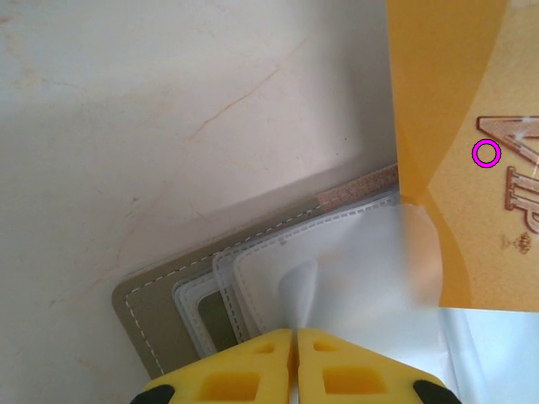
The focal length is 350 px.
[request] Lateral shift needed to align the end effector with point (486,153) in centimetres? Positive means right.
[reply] 4
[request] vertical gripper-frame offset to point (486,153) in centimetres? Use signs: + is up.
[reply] 5
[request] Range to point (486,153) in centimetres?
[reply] 8
